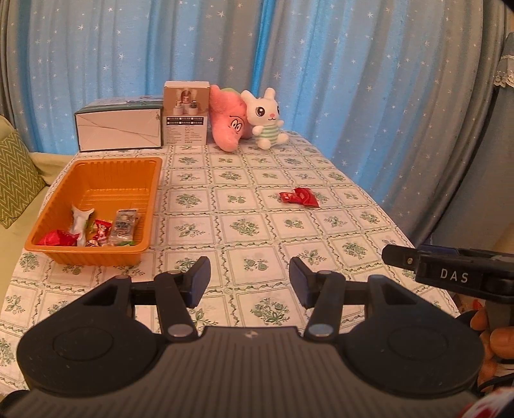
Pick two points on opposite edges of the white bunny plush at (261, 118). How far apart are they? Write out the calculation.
True size ≈ 9.9 cm
Opposite edges: (248, 122), (279, 113)
Apparent size = sqrt((279 - 248)^2 + (122 - 113)^2) = 32 px
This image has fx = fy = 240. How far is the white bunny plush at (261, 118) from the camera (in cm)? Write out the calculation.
Distance from the camera = focal length * true size / apparent size = 240 * 9.9 / 32 = 74.2 cm
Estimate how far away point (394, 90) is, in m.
0.849
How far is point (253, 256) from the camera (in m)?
0.391
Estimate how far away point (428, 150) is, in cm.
96.4
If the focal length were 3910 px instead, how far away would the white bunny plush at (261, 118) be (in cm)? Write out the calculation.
Distance from the camera = focal length * true size / apparent size = 3910 * 9.9 / 32 = 1209.7 cm
